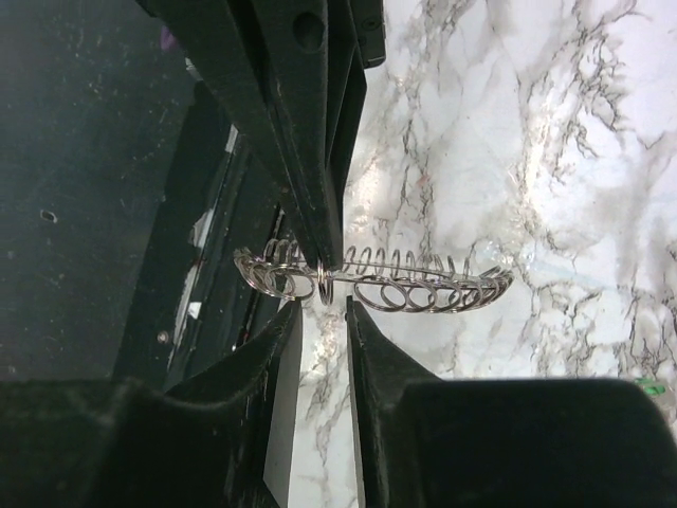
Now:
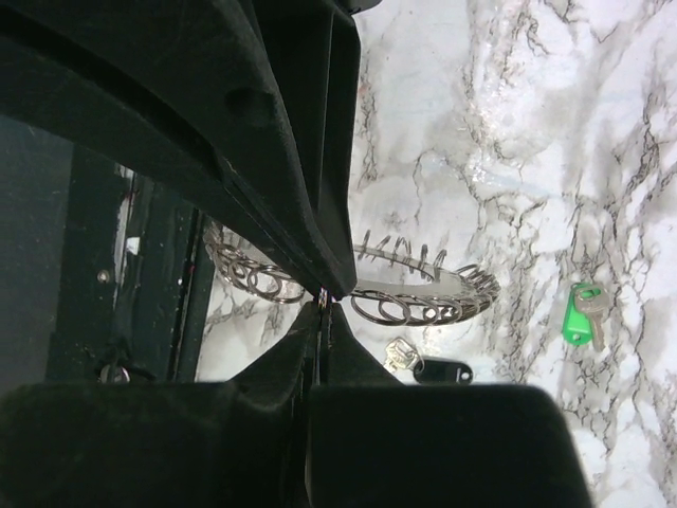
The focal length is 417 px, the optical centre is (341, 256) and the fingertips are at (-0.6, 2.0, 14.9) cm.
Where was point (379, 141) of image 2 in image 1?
[435, 227]
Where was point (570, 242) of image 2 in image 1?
[628, 335]
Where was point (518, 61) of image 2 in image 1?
[569, 162]
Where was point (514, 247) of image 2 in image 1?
[569, 336]
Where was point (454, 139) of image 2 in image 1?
[508, 228]
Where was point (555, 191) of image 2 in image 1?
[610, 283]
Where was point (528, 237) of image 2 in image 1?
[583, 327]
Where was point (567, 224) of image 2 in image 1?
[624, 317]
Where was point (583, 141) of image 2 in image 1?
[636, 236]
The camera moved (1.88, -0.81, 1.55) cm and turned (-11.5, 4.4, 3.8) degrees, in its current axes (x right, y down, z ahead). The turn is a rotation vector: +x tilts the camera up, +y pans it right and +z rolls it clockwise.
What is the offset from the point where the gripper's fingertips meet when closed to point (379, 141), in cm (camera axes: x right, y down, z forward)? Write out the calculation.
In image 1: (435, 227)
Lens distortion: small
Without the rotation = (435, 227) rotated by (11.5, -4.4, -3.8) degrees = (400, 136)
Parallax in x = 400 - 379 = 21 px
Pixels from centre = 400 - 341 = 59 px
Depth = (focal length * move right - pixels from centre * move ahead) / parallax = (417 * 1.88 - 59 * 1.55) / 21 = (783.96 - 91.45) / 21 = 692.51 / 21 = 33.0 cm
Right of the camera = (x - centre x) * depth / focal length = (379 - 341) * 33.0 / 417 = 3.0 cm
Down from the camera = (y - centre y) * depth / focal length = (141 - 256) * 33.0 / 417 = -9.1 cm
Offset = (right, down, depth) - fingertips = (3.0, -9.1, 33.0) - (-0.6, 2.0, 14.9) = (3.6, -11.1, 18.1) cm
Between the fingers? no
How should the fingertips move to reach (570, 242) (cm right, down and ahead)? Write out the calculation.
In image 1: (628, 335)
Lens distortion: small, but the point shifts too little to triangulate reliably
Estimated depth ≈ 31.4 cm
Right of the camera ≈ 17.5 cm
Down from the camera ≈ -1.0 cm
Offset = (right, down, depth) - fingertips = (17.5, -1.0, 31.4) - (-0.6, 2.0, 14.9) = (18.1, -3.0, 16.5) cm
Between the fingers? no
